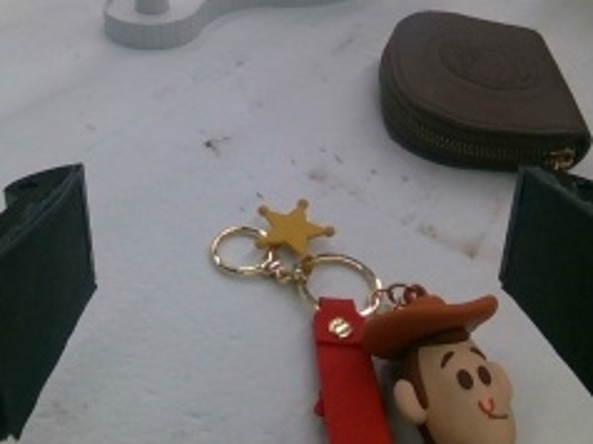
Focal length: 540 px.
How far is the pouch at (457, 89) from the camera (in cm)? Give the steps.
Physical size ≈ 8.9 cm
Opposite edges: (379, 79), (579, 107)
Size in the image = √((579 − 379)² + (107 − 79)²) = 202 px
Distance from the camera = focal length × physical size ÷ size in the image = 540 × 8.9 ÷ 202 = 23.8 cm
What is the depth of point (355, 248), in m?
0.21
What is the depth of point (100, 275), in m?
0.19
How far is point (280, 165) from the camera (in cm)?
23.9
